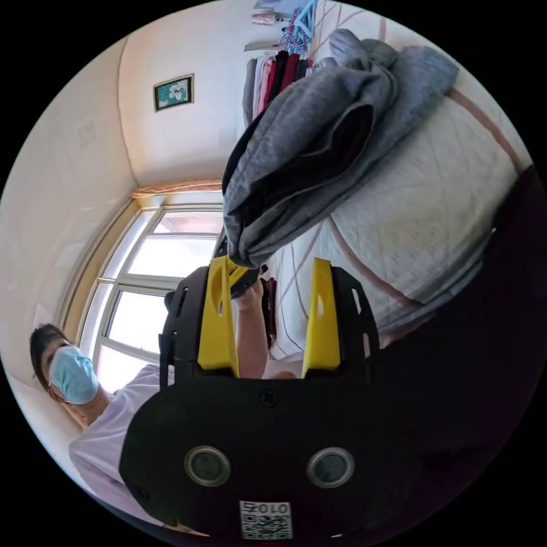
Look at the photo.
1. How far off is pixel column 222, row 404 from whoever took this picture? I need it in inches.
1.7 in
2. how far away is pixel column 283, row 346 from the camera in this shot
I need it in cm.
59.9 cm
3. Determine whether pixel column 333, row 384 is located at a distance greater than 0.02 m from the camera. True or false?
true
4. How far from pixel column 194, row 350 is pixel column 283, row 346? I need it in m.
0.586 m
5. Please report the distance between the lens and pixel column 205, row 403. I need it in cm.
4.2 cm
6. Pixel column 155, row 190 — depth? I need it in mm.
1842 mm
